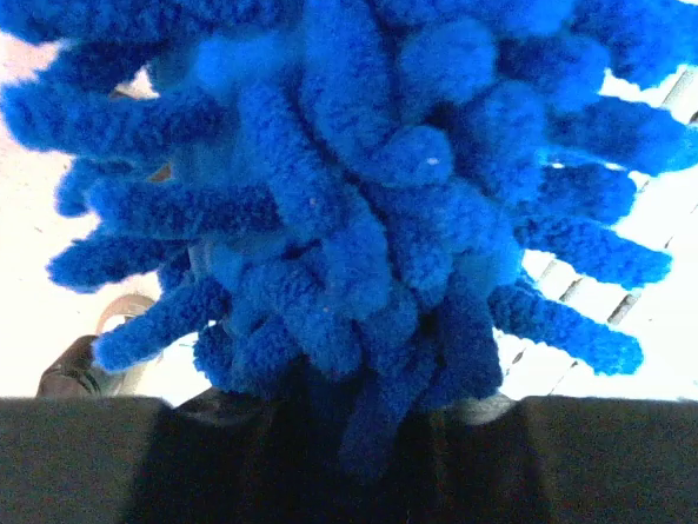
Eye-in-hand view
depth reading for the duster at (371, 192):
6.9 centimetres
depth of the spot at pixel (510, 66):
6.3 centimetres
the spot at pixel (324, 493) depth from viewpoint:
8.8 centimetres
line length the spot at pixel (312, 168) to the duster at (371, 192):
0.9 centimetres
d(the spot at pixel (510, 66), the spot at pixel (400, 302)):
3.7 centimetres
